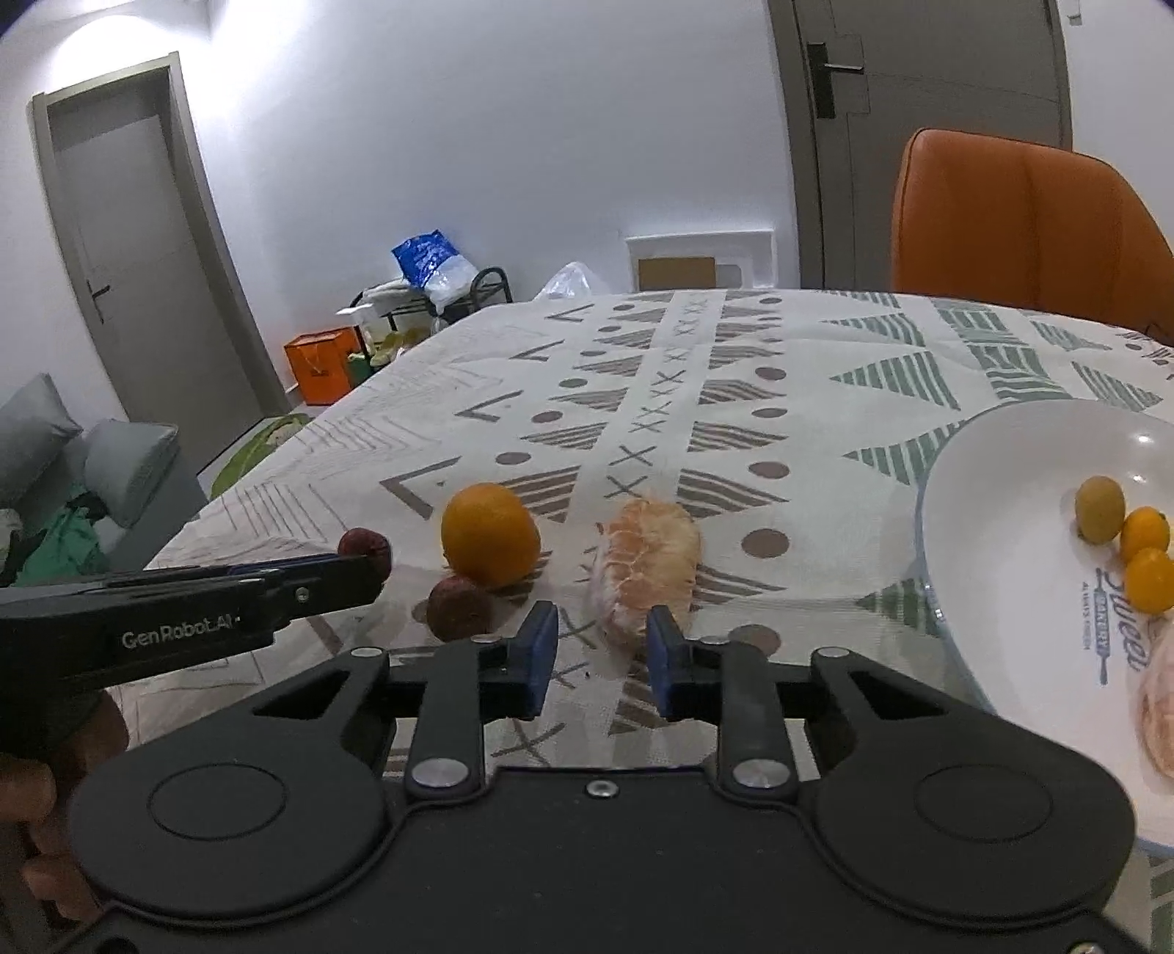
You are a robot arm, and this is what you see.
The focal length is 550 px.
- the peeled citrus segment near (644,573) est. width: 1.4 inches
- dist the orange chair near (1027,219) to the fruit near (365,547): 31.1 inches
- the white plate near (982,528) observed depth: 6.4 inches
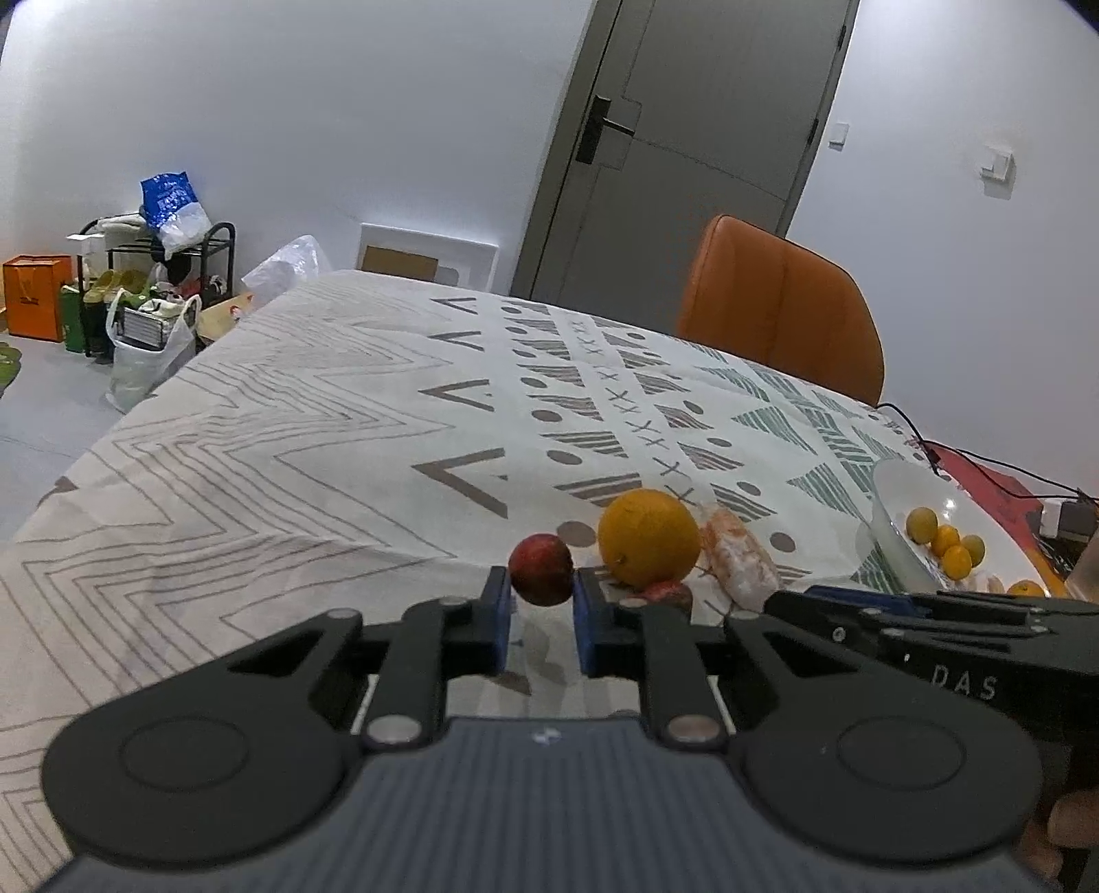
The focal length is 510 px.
- the small dark red fruit near (540,569) est. width: 0.8 inches
- dist the small dark red fruit near (540,569) to the peeled citrus segment near (742,560): 4.4 inches
- the rack near (163,253) observed depth: 48.1 inches
